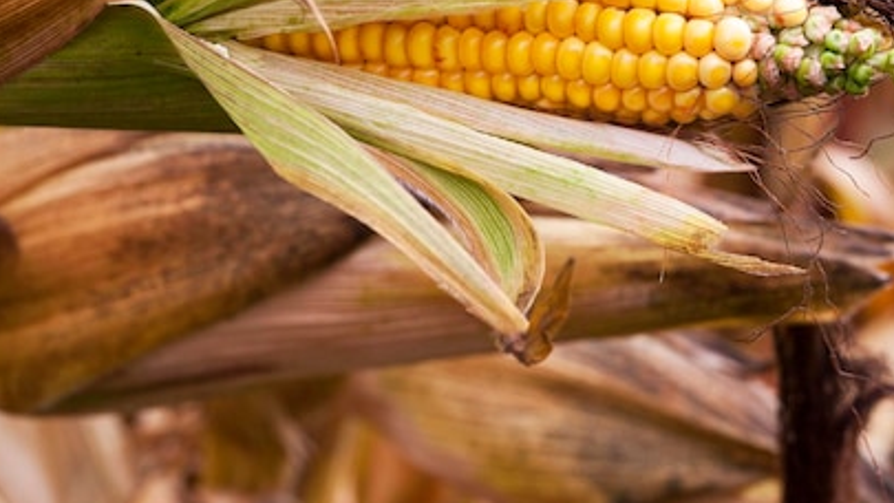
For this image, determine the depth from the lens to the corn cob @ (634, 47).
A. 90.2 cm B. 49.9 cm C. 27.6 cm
B.
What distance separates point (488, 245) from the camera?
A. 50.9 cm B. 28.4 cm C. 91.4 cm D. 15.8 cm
A.
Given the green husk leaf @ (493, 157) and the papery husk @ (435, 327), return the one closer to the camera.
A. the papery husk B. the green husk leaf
B.
